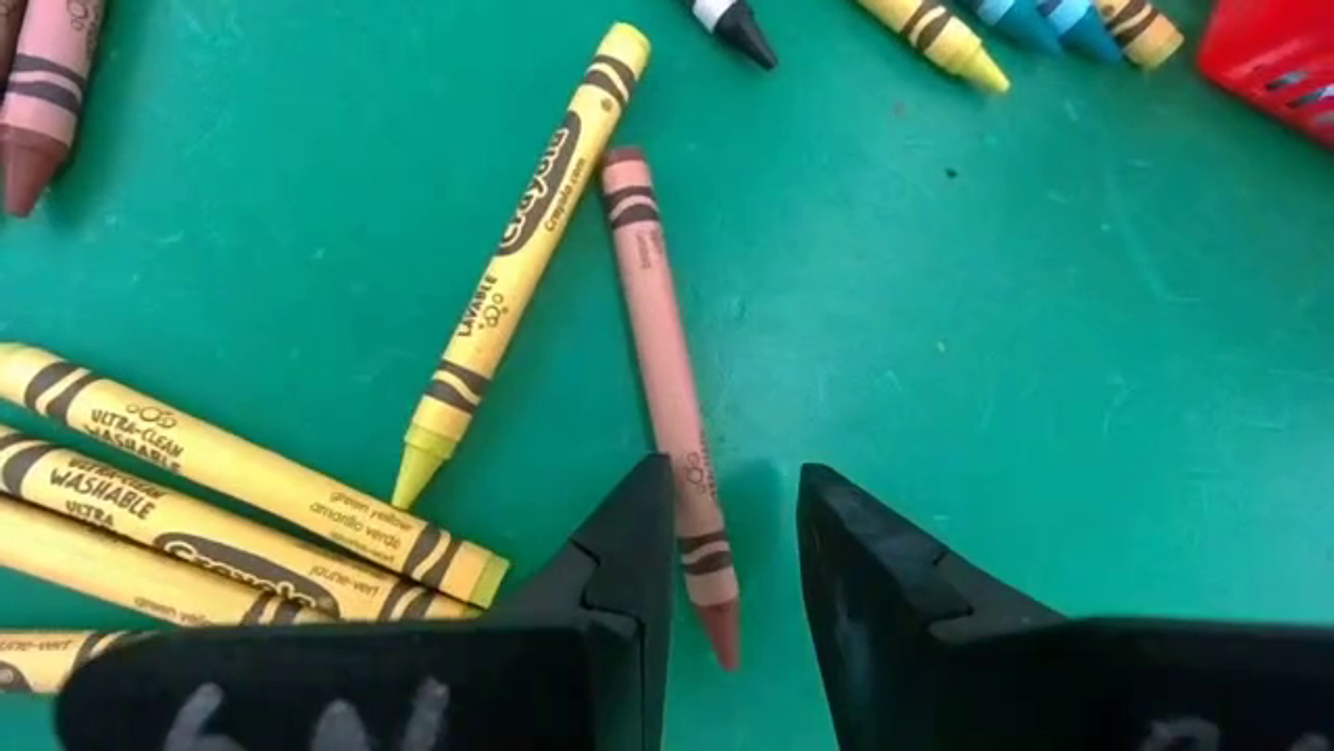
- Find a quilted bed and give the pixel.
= not found
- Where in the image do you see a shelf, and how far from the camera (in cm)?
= no shelf in view
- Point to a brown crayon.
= (665,376)
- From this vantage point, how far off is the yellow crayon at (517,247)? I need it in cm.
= 11
